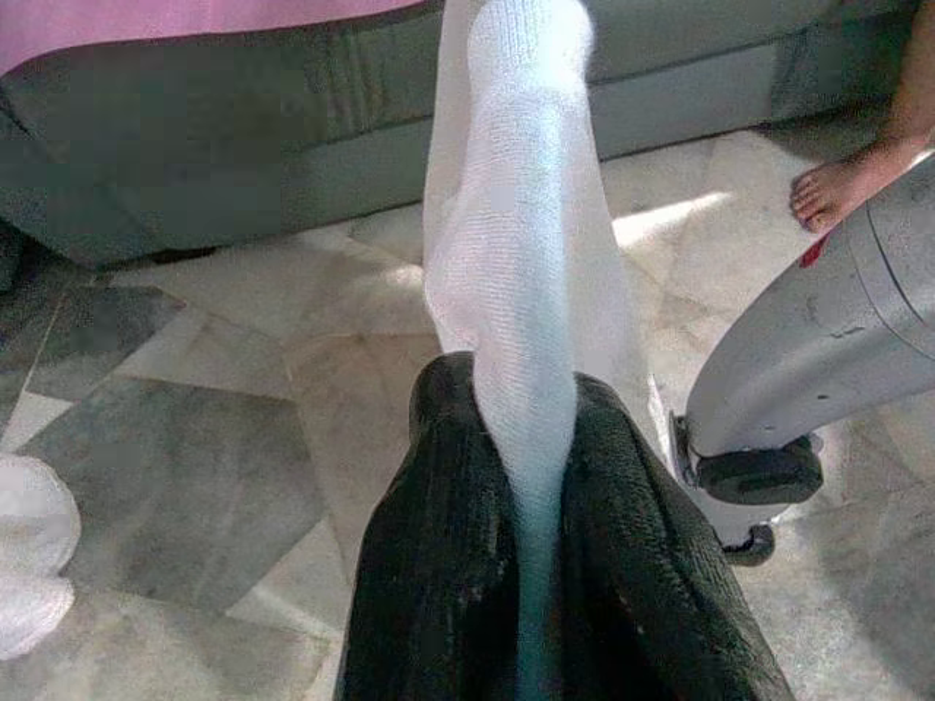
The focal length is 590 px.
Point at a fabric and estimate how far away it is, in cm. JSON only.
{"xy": [37, 28], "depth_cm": 65.7}
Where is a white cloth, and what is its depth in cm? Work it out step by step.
Pixel: (40, 525)
Endpoints: (40, 462), (40, 641)
Size in pixels = 641 - 462 = 179 px
Real size ≈ 22.0 cm
Depth = focal length * real size / size in pixels = 590 * 22.0 / 179 = 72.5 cm
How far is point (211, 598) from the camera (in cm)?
73.2
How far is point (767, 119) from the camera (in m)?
1.04
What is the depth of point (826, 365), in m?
0.30
